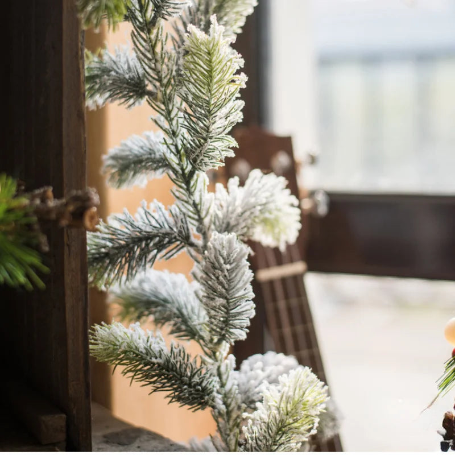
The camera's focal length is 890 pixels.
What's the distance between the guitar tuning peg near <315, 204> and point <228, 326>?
About 38.8 cm apart.
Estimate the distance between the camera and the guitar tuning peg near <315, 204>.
Around 71.3 cm.
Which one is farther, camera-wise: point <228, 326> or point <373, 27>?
Point <373, 27>, I'd say.
